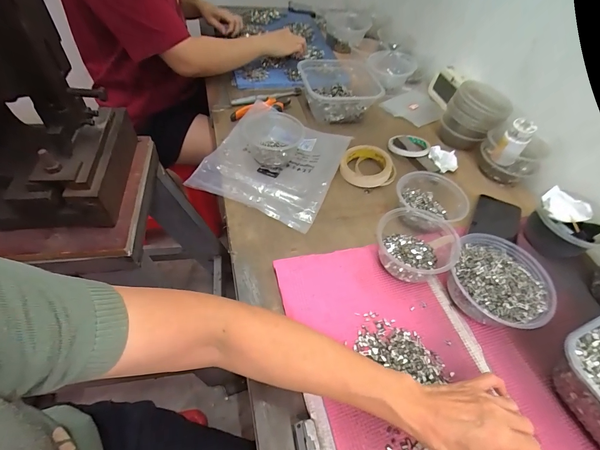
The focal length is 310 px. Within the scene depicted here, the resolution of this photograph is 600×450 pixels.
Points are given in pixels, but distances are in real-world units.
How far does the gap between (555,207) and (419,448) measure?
39.7cm

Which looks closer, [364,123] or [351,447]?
[351,447]

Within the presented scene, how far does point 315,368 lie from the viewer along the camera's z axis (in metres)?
0.298

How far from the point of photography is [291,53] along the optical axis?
0.801 metres

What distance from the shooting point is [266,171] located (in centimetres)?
57.8

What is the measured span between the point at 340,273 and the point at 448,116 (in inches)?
17.61

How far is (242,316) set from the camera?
0.304 m

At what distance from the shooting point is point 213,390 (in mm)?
954

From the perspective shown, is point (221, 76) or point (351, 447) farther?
point (221, 76)

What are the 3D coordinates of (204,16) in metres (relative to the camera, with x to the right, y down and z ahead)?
(-0.269, -0.588, 0.864)

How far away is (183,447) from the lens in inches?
18.98

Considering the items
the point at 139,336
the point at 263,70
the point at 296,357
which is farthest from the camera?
the point at 263,70

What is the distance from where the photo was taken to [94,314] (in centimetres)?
21.9

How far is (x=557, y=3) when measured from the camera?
679 millimetres

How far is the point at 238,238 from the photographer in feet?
1.595

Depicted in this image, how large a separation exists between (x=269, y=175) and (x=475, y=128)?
437 millimetres

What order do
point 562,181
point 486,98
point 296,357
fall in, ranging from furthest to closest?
point 486,98
point 562,181
point 296,357

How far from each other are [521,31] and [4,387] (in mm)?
1041

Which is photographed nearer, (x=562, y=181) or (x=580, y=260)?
(x=580, y=260)

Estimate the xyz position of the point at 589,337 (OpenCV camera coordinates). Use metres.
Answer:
(0.332, 0.129, 0.351)

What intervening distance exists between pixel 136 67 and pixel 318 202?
558 millimetres

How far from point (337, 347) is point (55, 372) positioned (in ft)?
0.760

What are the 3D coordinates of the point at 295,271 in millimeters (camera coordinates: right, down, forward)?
(-7, 67, 446)
